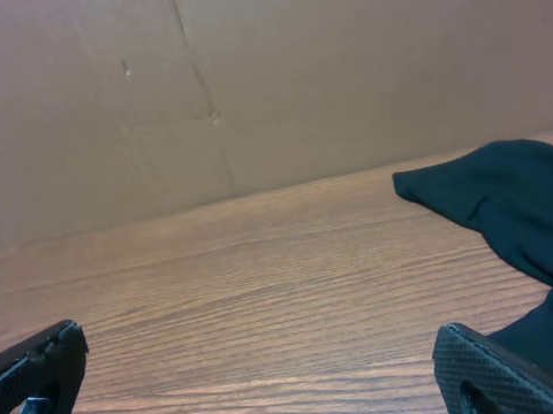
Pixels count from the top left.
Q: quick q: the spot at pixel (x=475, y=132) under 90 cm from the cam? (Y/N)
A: Y
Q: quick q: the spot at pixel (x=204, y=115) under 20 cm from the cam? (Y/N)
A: N
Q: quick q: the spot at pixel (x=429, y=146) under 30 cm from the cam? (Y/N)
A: N
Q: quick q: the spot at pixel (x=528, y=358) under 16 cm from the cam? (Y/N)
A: N
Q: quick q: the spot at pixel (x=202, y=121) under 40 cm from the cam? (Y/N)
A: N
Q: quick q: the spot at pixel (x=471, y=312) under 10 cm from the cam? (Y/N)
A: N
